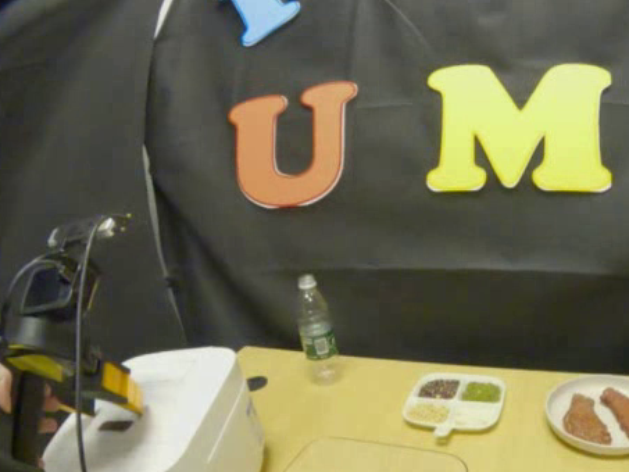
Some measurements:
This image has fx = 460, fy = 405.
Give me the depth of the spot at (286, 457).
About 613 millimeters.
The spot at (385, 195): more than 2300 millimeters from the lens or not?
No.
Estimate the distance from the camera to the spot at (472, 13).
About 820 millimeters.
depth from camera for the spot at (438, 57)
About 858 millimeters.
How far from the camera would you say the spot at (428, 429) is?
About 611 millimeters.
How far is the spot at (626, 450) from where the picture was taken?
About 411 millimeters.
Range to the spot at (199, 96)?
About 1085 millimeters.
